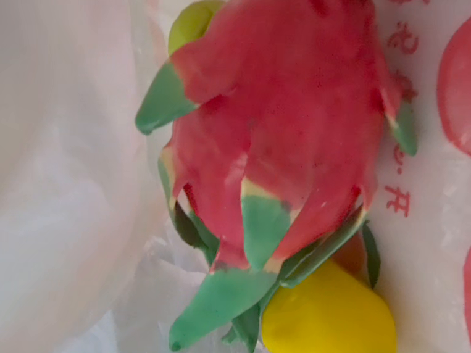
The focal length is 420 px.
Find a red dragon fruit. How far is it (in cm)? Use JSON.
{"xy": [278, 94], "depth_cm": 14.5}
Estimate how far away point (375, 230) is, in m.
0.211
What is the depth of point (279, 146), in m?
0.145
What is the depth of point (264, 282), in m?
0.177
